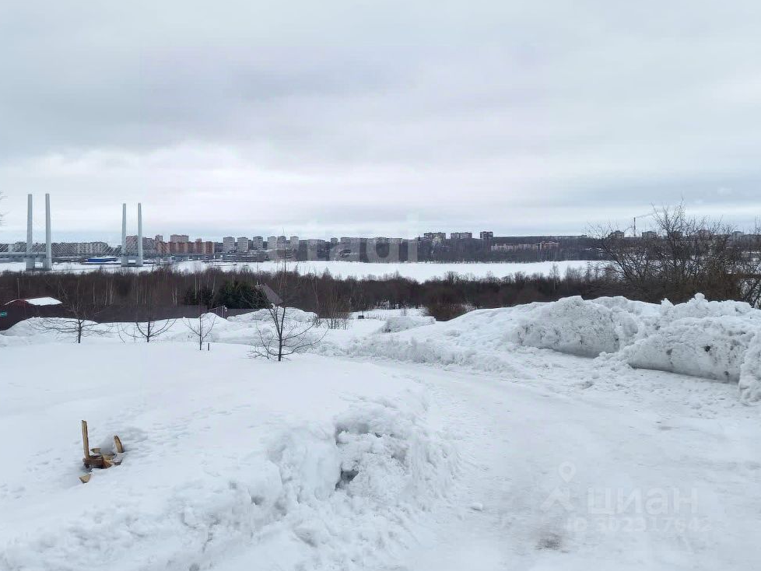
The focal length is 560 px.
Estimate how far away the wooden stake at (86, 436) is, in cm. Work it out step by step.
Endpoints: (83, 419), (87, 458)
Physical size ≈ 38.6 cm
Size in the image = √((87 − 83)² + (458 − 419)²) = 39 px
Distance = focal length × physical size ÷ size in the image = 560 × 38.6 ÷ 39 = 554.3 cm
